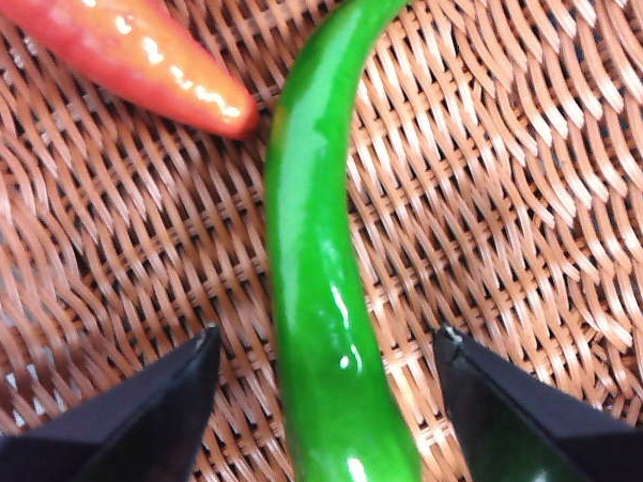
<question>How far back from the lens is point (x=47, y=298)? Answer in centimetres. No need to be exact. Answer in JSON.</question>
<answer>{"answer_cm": 16}</answer>
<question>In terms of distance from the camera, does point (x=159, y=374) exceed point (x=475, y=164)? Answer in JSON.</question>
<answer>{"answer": false}</answer>
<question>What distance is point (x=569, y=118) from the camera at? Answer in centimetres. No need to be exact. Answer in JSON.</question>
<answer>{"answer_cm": 15}</answer>
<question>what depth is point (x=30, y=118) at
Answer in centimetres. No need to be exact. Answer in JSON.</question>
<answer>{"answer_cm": 16}</answer>
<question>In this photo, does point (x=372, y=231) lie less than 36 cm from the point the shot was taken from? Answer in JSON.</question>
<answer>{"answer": true}</answer>
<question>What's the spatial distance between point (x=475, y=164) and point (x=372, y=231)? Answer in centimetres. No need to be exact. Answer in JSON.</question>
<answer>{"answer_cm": 4}</answer>
